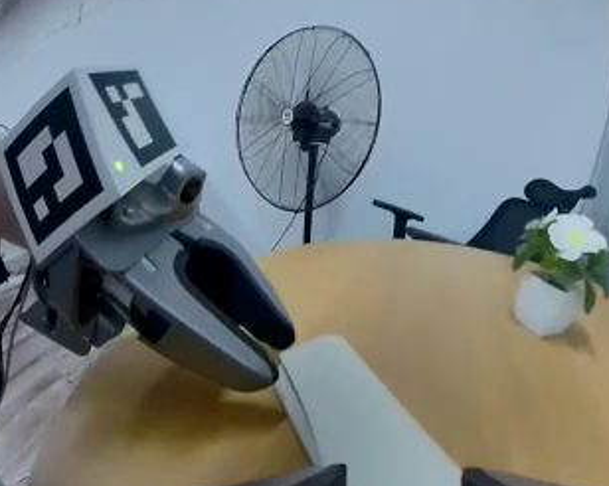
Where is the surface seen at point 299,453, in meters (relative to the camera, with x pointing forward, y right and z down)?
(0.148, -0.010, 0.119)

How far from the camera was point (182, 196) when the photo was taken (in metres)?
0.194

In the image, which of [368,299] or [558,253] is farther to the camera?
[368,299]

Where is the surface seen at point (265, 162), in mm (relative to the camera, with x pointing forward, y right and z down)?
(1458, -182, -368)

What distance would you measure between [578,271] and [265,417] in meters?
0.330

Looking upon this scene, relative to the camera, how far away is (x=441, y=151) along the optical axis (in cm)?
145.2

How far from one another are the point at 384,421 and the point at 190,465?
0.115m

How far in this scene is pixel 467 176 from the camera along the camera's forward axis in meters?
1.401

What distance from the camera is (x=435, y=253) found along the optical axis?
586 millimetres

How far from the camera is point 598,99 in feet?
3.215

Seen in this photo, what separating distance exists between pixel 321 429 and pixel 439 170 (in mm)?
1572

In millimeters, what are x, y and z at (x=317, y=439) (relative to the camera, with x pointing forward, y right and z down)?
(139, 1, 103)

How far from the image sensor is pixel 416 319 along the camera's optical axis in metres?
0.308

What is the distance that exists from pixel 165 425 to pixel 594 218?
1.557m

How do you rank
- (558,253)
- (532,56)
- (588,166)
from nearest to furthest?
(558,253), (588,166), (532,56)

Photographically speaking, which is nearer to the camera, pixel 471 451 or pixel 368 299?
pixel 471 451

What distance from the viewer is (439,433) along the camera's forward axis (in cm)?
15.3

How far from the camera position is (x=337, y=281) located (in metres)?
0.406

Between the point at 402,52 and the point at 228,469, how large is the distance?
1840 mm

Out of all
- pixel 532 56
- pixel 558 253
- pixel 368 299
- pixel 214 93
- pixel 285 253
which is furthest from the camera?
pixel 214 93

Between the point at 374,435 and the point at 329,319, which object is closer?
the point at 374,435

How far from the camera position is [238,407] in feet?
0.610

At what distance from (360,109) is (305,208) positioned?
0.498 meters
